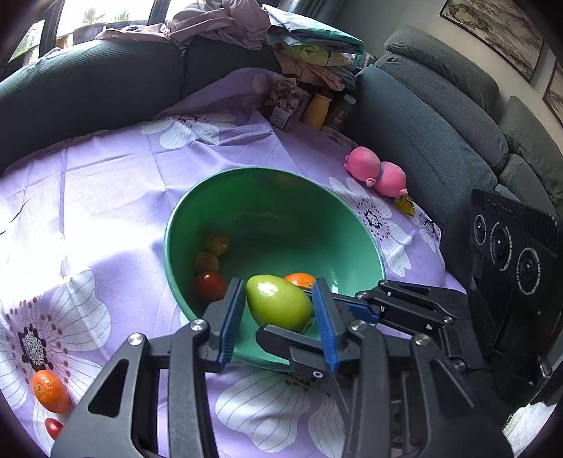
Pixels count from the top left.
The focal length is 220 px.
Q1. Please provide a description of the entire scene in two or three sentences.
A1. A black robotic gripper reaches over a green bowl that holds several round, fruit-like items, including a green one between its fingers. The bowl rests on a purple cloth with a white flower pattern, with more small round items at the lower left and a pink object to the right of the bowl. Dark sofas and a pile of folded fabrics are visible in the background.

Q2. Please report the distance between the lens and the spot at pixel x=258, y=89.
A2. Roughly 18.4 inches from the viewpoint.

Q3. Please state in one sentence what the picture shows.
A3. The picture shows a black robotic gripper with its fingers around a green round item at a green bowl on a purple floral cloth.

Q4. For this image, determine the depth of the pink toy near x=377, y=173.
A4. The pink toy near x=377, y=173 sits about 19.1 inches away.

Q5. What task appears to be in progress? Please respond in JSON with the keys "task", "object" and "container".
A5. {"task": "picking up or placing a round item with a gripper", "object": "green round fruit or vegetable", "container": "green bowl"}

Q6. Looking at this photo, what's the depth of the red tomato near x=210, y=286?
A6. About 7.3 inches from the camera.

